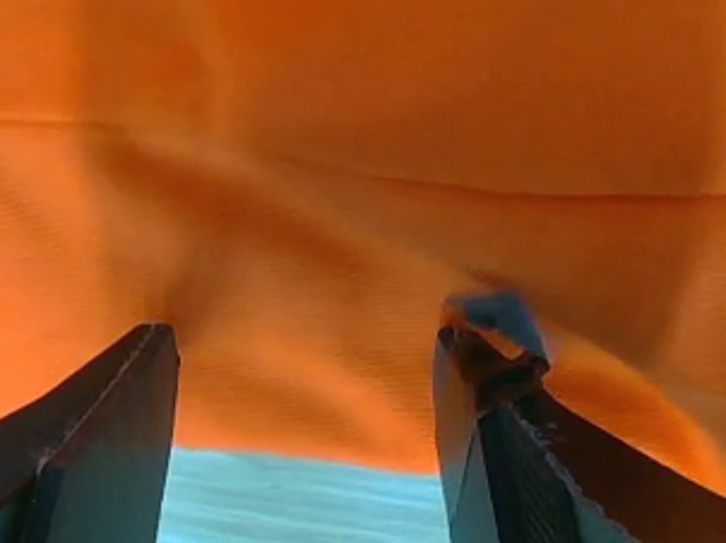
Along the viewing direction, how far away is pixel <109, 164>? Answer in inches. Leave out the unit.
Answer:
5.7
Compute the norm of the vector from pixel <294, 236> to pixel <251, 239>. Answer in inches. Leave out the unit.
Answer:
0.3
What's the range from the camera to pixel <484, 512>? Answer in inches. Leave out the unit.
Answer:
4.3
